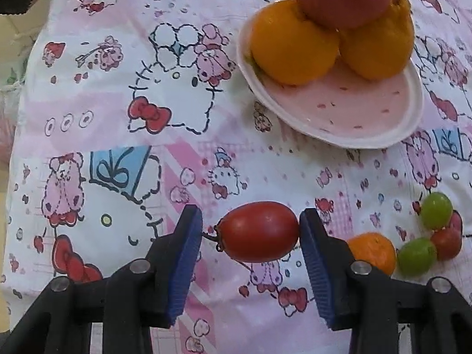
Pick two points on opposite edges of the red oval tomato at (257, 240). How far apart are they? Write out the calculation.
Physical size ≈ 2.8 cm
Opposite edges: (254, 201), (260, 263)
Apparent size = √((260 − 254)² + (263 − 201)²) = 62 px
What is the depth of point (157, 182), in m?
0.197
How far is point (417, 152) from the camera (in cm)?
24.3
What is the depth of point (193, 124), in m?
0.222
